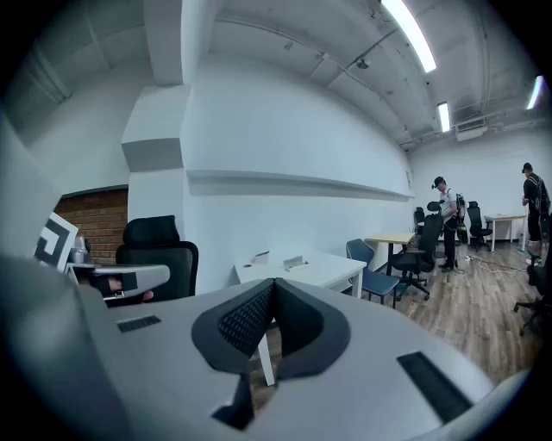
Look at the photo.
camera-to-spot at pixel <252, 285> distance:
4 in
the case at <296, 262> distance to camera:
34 in
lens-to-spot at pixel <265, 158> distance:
36 in
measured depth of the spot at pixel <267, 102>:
37 in
